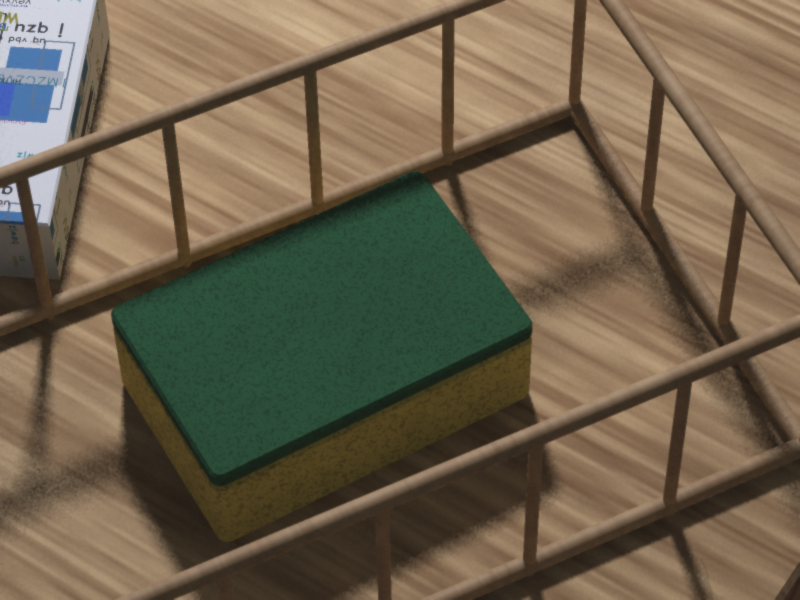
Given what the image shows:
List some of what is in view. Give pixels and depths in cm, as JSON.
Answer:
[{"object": "sponge", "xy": [322, 353], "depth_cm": 81.8}]

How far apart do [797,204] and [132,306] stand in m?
0.23

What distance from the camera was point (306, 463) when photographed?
0.81 m

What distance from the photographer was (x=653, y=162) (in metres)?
0.87

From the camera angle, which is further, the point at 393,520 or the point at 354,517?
the point at 393,520

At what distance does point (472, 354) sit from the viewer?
81.7 centimetres

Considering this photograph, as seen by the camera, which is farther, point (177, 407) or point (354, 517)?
point (177, 407)

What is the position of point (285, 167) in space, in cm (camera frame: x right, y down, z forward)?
(-3.8, -4.5, 91.0)

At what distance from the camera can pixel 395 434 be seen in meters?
0.83

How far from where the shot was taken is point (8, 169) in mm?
811

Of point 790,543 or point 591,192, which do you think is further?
point 591,192

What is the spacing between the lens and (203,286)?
833mm

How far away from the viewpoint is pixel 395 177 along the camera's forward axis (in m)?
0.90

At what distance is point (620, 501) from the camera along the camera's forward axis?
0.83 meters

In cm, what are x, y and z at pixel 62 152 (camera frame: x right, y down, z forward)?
(-10.2, -4.4, 81.4)

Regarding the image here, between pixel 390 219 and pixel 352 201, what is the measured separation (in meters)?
0.01

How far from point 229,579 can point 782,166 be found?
27.3 cm

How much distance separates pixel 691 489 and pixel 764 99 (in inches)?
6.46
